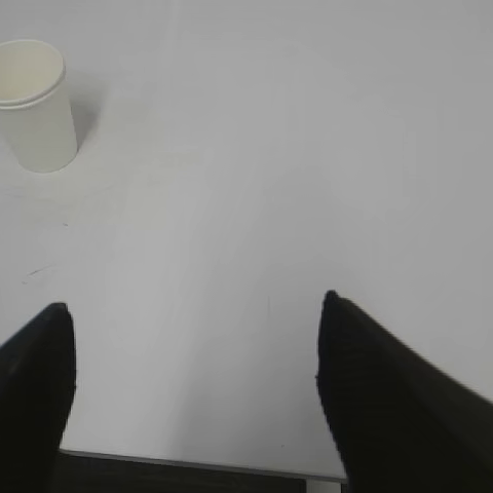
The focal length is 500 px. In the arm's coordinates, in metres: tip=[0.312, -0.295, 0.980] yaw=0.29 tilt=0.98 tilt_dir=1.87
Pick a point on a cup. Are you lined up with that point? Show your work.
Cup: at (28, 103)
Spot straight below the gripper: (196, 460)
Gap right in the image ~ -0.117 m
Gap up in the image ~ 0.227 m
Image right, in the arm's axes = (cos(yaw), sin(yaw)) = (cos(0.29), sin(0.29)) = (0.958, 0.286)
Image up, in the arm's axes = (-sin(yaw), cos(yaw)) = (-0.286, 0.958)
Move = gap right * image right + gap up * image up = -0.117 * (0.958, 0.286) + 0.227 * (-0.286, 0.958) = (-0.177, 0.184) m
Target = tip + move = (0.312, -0.295) + (-0.177, 0.184) = (0.135, -0.111) m
Distance to move = sqrt((-0.177)**2 + 0.184**2) = 0.255 m
Lined up (within 0.02 m)? 0.255 >= 0.02, so no
